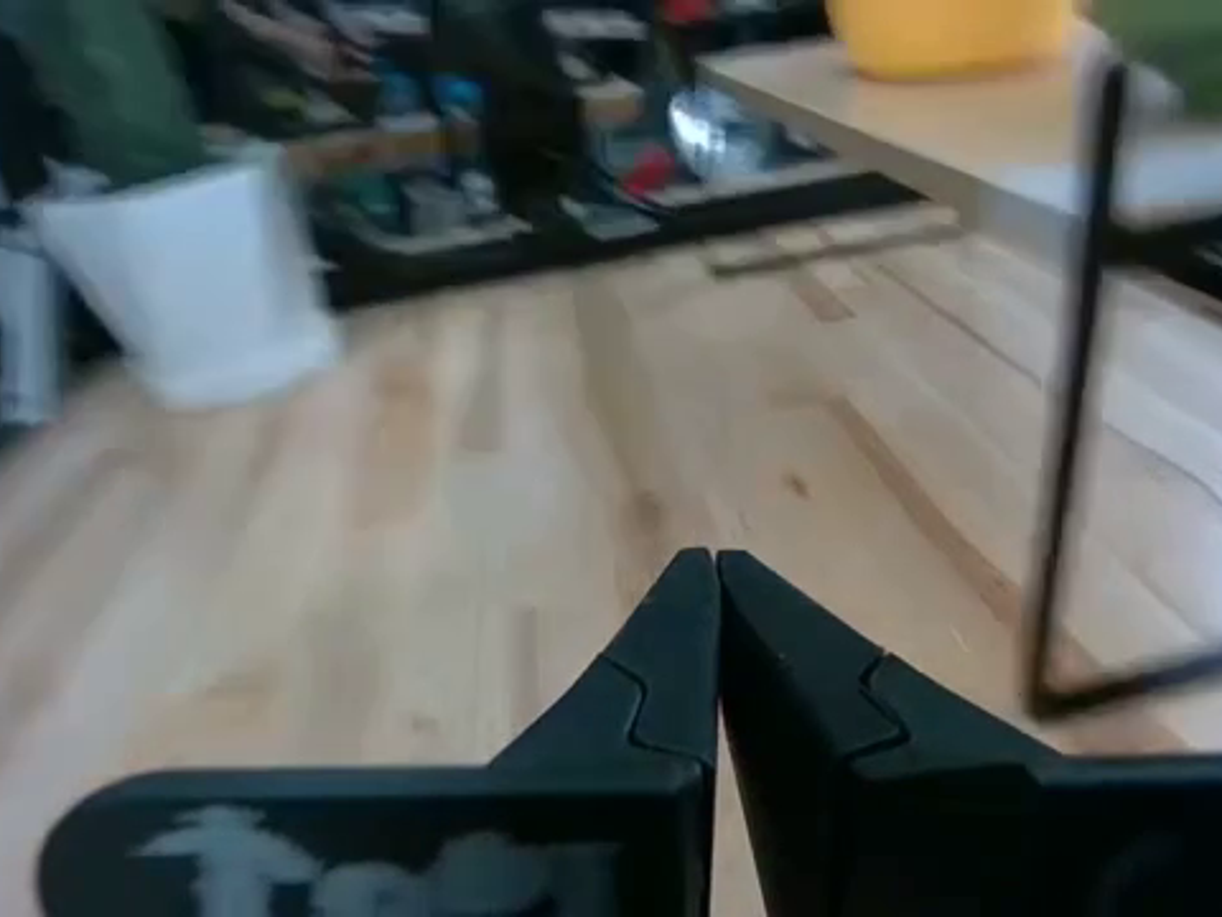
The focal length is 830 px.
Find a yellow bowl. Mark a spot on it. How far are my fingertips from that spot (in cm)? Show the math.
Where the fingertips would meet: at (732, 601), depth ≈ 10.9 cm
Yellow bowl: at (917, 39), depth ≈ 35.0 cm
Ahead = object depth - fingertip depth = 35.0 - 10.9 = 24.1 cm
Right of the fingertips ≈ 10.3 cm
Down from the fingertips ≈ -19.8 cm
Distance = sqrt(ahead^2 + right^2 + down^2) = sqrt(24.1^2 + 10.3^2 + (-19.8)^2) = 32.8 cm
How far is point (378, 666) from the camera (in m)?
0.306
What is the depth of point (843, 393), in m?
0.432
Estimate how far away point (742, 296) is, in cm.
56.6
